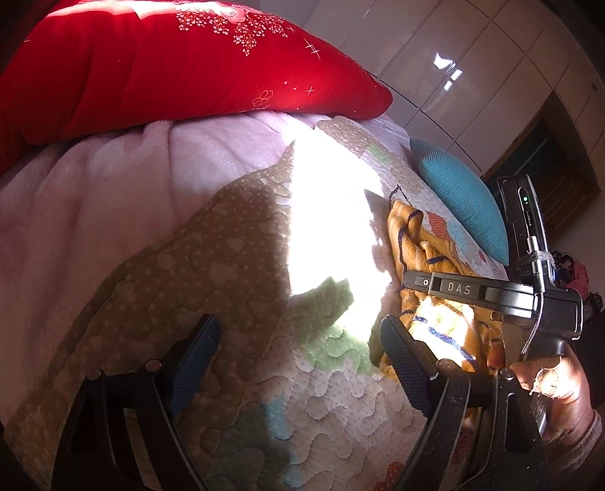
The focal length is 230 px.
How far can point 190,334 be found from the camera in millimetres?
89

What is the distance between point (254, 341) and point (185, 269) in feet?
0.188

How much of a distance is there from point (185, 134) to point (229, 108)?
7.8cm

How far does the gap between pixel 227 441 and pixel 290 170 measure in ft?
0.805

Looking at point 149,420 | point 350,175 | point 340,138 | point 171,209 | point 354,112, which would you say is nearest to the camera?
point 149,420

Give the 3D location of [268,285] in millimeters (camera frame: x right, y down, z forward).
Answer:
(-20, 21, 148)

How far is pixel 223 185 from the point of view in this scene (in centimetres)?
18.3

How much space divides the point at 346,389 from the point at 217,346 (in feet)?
0.286

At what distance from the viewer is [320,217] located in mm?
221

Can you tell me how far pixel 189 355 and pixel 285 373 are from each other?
2.38 inches

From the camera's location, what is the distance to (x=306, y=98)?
32.7cm

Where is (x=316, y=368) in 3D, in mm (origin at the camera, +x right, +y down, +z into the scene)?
(10, 71, 129)

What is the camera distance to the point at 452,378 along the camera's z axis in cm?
5.9

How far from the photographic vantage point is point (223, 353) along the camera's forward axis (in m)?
0.107

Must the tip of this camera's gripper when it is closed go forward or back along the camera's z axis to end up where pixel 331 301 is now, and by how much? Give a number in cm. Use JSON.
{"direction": "forward", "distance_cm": 3.7}

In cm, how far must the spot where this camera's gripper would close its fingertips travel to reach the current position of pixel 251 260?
5.0

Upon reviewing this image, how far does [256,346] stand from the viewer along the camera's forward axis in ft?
0.391

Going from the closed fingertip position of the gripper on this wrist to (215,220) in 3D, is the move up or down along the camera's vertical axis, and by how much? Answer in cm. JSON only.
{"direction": "up", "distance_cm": 5.7}

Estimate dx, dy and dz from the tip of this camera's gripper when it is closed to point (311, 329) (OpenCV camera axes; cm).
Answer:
(0.8, 1.5, 1.4)

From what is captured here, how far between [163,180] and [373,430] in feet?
0.776

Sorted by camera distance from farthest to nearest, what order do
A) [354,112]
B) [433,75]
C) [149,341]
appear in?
1. [433,75]
2. [354,112]
3. [149,341]

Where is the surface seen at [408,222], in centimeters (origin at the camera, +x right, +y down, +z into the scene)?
(12.1, -3.3, 23.8)

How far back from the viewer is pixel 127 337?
8.4 centimetres

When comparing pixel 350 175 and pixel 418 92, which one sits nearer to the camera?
pixel 350 175

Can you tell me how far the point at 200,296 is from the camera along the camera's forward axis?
12.0 centimetres

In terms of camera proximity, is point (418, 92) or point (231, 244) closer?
point (231, 244)

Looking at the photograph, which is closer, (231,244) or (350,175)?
(231,244)
